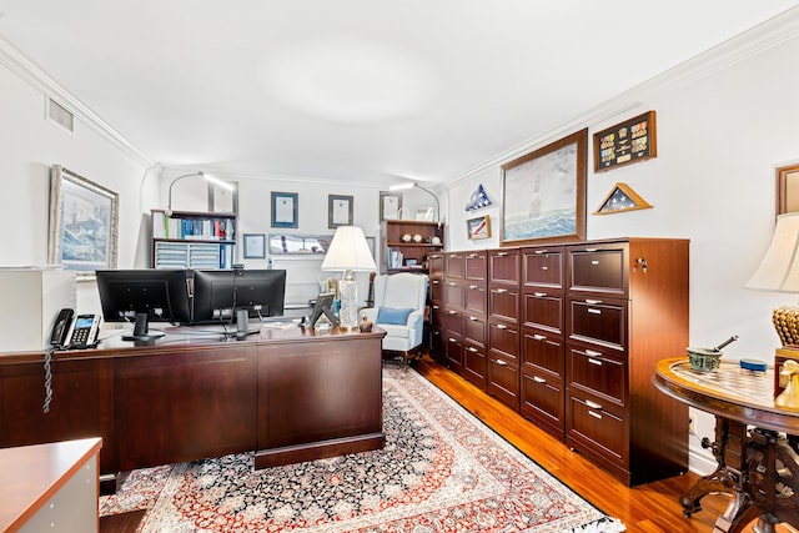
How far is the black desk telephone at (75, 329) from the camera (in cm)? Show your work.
Edge pixels: (51, 329), (99, 329)
True span parallel to the image plane ≈ 26.5 cm
Span in pixels = 99 − 51 = 48 px
Focal length ≈ 370 px
Distance = focal length × true span / span in pixels = 370 × 26.5 / 48 = 204.3 cm
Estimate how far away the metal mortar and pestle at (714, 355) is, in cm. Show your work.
Edge pixels: (687, 353), (738, 338)
True span parallel to the image plane ≈ 25.8 cm
Span in pixels = √((738 − 687)² + (353 − 338)²) = 53 px
Distance = focal length × true span / span in pixels = 370 × 25.8 / 53 = 180.1 cm
